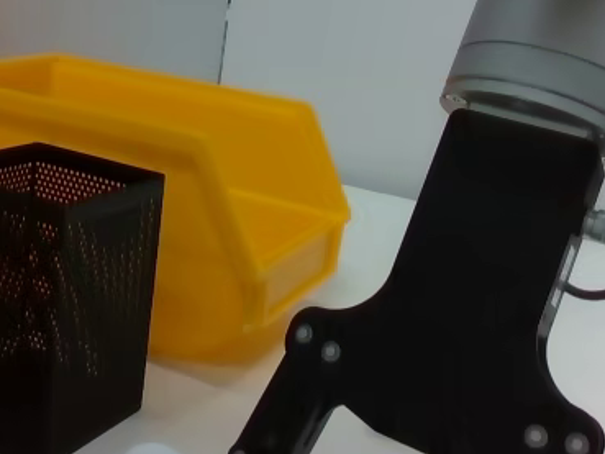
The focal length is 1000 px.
the yellow bin at pixel (186, 169) distance from the spot at (581, 323): 30.6 cm
Distance (the spot at (502, 212), the spot at (571, 108)): 2.7 cm
the yellow bin at pixel (186, 169) camera range: 46.8 cm
est. distance the spot at (163, 235) to the spot at (323, 326): 25.8 cm
the spot at (571, 108)-the spot at (581, 323) closer to camera: The spot at (571, 108)
